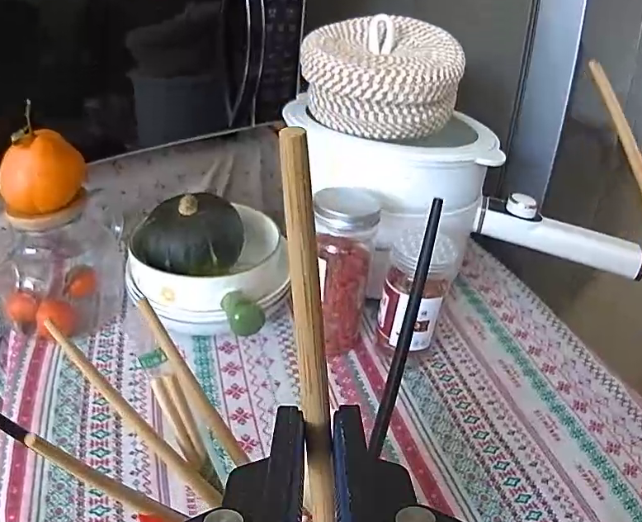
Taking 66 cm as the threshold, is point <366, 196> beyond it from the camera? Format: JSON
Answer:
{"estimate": false}
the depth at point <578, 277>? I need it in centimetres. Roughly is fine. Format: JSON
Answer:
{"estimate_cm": 117}
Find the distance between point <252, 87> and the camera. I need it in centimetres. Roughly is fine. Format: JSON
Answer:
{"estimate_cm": 65}
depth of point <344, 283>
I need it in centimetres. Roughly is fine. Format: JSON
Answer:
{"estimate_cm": 44}
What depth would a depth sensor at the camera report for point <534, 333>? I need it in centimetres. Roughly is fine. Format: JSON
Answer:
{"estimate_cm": 54}
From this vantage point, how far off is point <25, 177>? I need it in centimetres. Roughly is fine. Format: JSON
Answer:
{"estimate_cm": 38}
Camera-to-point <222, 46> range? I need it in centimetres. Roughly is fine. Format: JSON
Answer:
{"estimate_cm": 59}
